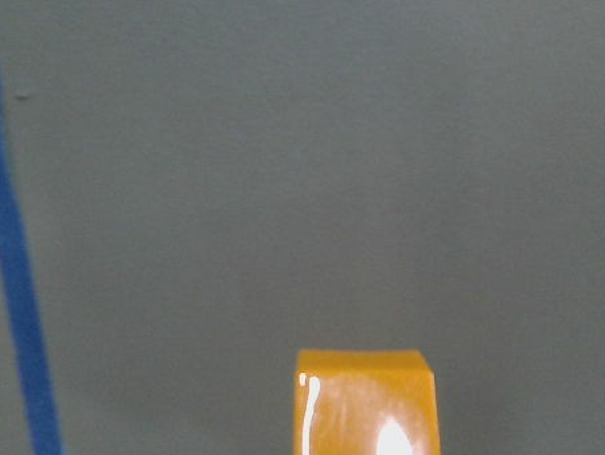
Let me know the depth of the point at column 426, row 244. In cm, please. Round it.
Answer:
21
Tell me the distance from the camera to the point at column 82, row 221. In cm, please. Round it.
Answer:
21
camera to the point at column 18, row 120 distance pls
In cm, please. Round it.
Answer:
21
